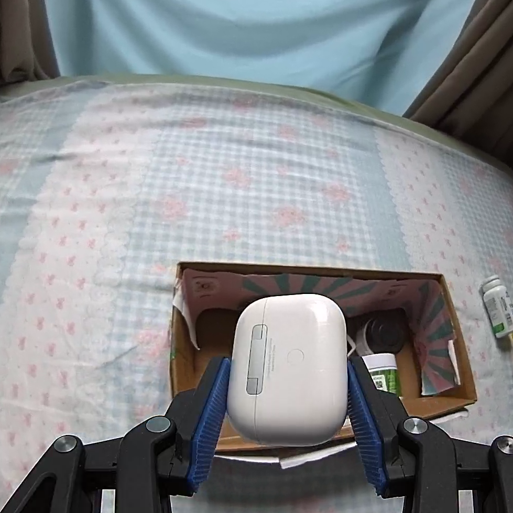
Input: Does the light blue drape appear to the left or to the right of the open cardboard box located at column 461, row 361 in the frame?
Output: left
Input: Is the open cardboard box located at column 461, row 361 on the right-hand or left-hand side of the white earbud case located at column 288, row 369 in this picture?
Output: right
Input: The white earbud case located at column 288, row 369 stays put while the light blue drape is moved to it. Is that move closer to the camera or farther from the camera?
Output: closer
